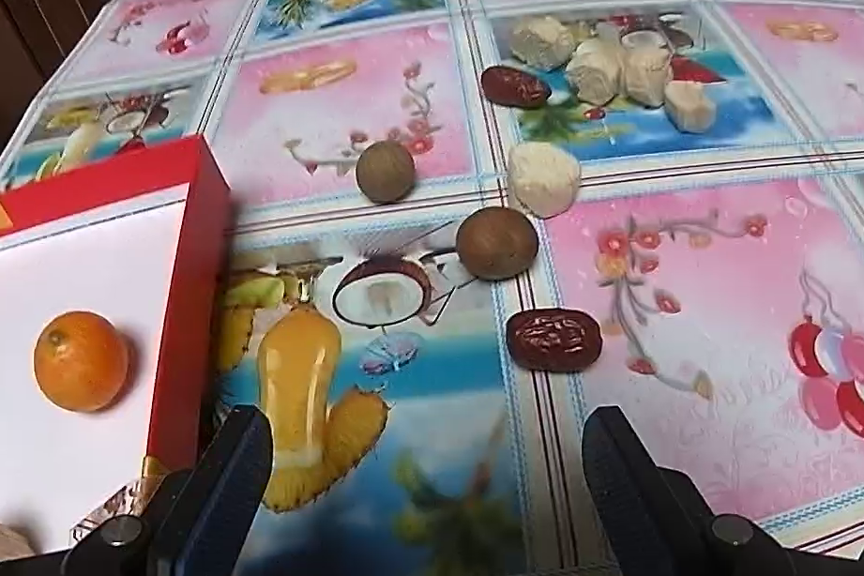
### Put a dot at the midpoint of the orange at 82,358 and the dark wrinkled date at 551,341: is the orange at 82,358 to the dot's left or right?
Left

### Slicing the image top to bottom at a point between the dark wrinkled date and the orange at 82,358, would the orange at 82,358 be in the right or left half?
Left

